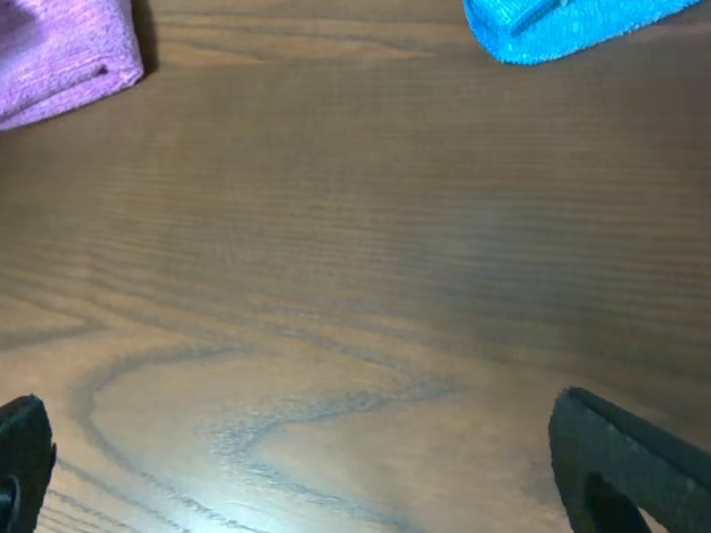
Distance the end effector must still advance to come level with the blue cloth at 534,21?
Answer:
21.4 cm in the pointing direction.
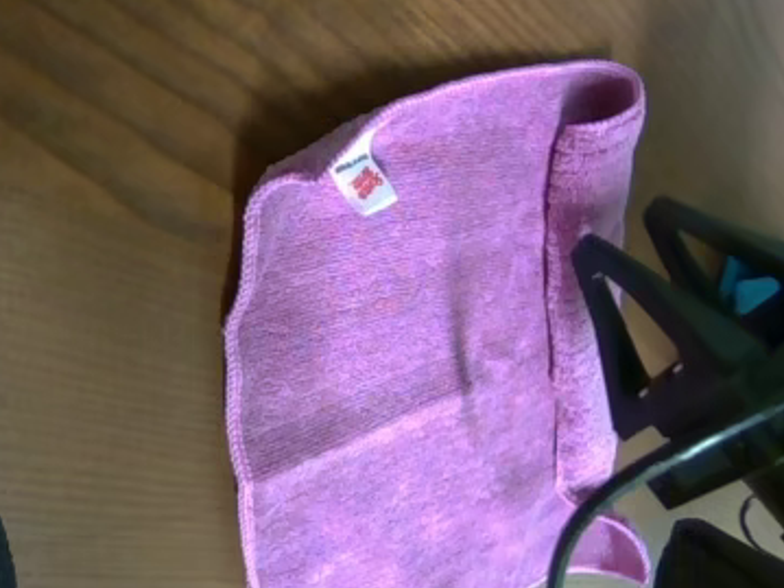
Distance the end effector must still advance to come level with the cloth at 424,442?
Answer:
18.7 cm in the pointing direction.
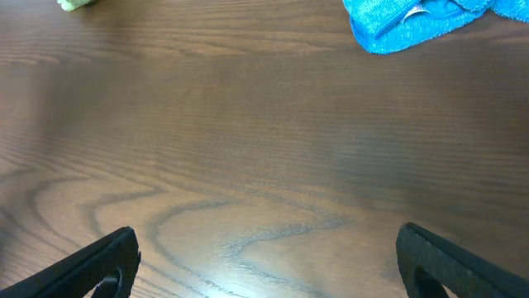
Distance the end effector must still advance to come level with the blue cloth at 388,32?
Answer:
21.5 cm in the pointing direction.
